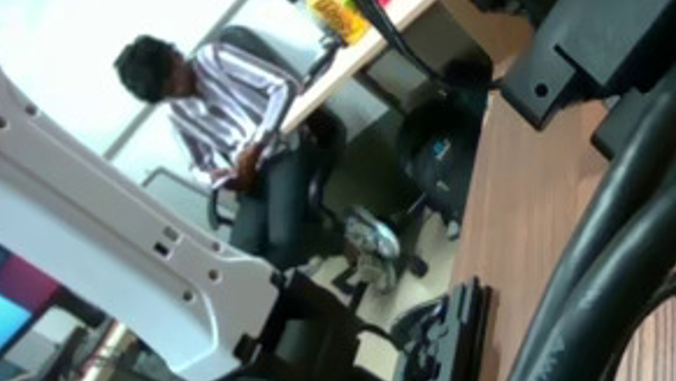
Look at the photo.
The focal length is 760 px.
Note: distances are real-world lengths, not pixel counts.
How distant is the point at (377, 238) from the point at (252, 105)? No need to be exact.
62 centimeters

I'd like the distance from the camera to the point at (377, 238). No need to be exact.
262 centimeters

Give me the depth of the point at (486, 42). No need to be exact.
87 centimeters

